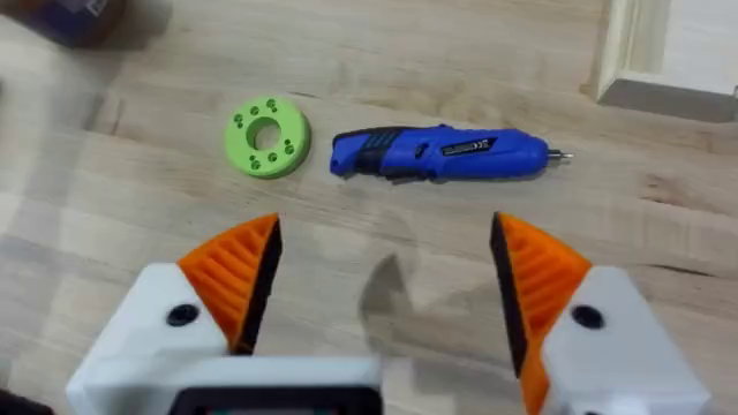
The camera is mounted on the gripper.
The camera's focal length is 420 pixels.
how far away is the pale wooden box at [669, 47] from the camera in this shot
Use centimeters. approx. 37.1cm
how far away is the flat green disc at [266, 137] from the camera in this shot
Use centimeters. approx. 45.8cm
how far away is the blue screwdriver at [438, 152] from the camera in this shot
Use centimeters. approx. 38.7cm
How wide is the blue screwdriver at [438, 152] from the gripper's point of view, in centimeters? approx. 5.1cm
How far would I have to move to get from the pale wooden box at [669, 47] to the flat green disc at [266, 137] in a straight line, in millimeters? approx. 391mm
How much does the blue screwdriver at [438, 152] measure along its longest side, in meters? approx. 0.220m
